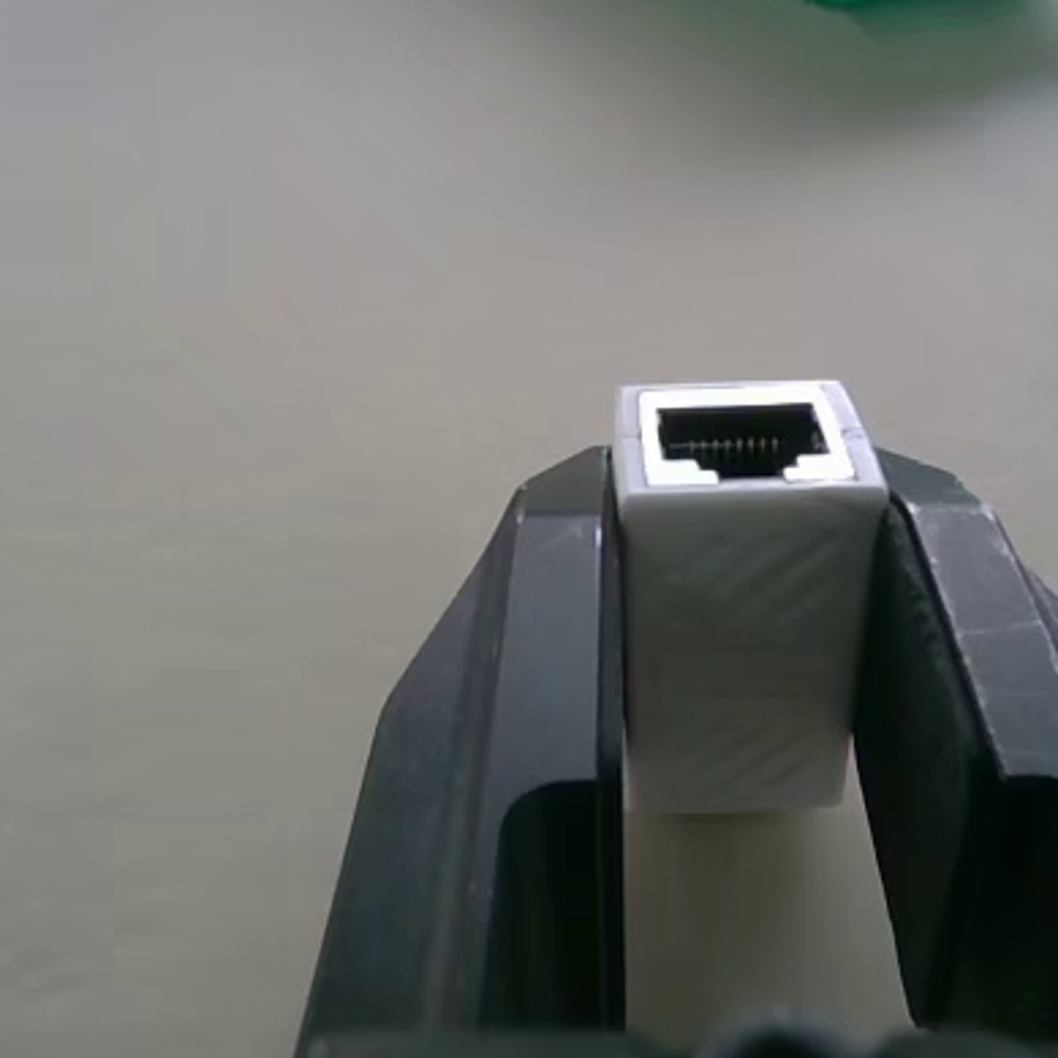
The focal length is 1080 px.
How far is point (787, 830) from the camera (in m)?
0.098
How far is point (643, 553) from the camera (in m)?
0.081
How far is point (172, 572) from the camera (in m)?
0.111
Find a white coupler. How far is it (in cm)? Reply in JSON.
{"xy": [746, 588], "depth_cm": 8.2}
